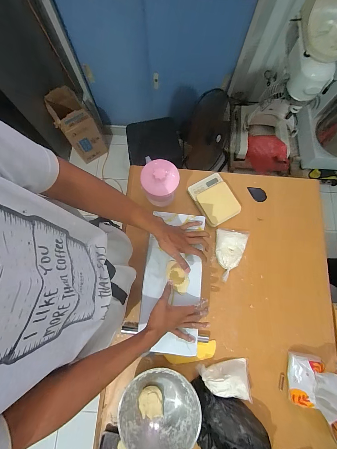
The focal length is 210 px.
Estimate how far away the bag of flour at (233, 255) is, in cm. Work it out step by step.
Opposite edges: (232, 230), (225, 281)
Actual span ≈ 18.0 cm
Span in the image = √((232 - 225)² + (281 - 230)²) = 51 px
Depth = focal length × actual span / span in the image = 210 × 18.0 / 51 = 74.1 cm
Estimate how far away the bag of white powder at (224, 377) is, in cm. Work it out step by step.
Opposite edges: (198, 373), (248, 373)
Actual span ≈ 14.7 cm
Span in the image = 248 - 198 = 50 px
Depth = focal length × actual span / span in the image = 210 × 14.7 / 50 = 61.7 cm
